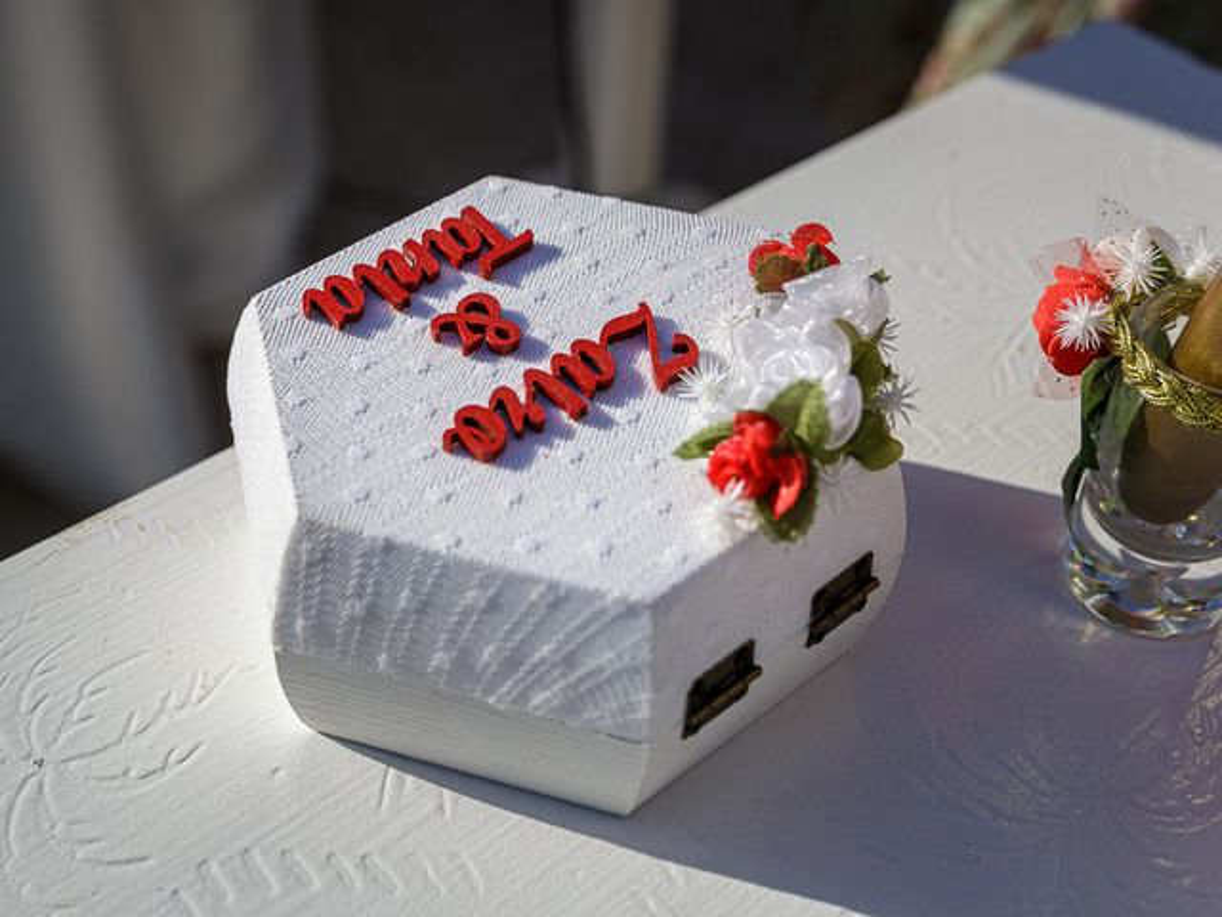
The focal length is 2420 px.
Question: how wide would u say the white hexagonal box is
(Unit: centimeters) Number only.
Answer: 14.4

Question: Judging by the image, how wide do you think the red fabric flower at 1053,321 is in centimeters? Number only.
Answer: 2.4

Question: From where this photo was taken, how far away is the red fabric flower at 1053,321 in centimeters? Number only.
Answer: 54.8

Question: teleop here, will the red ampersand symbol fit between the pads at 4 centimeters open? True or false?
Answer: true

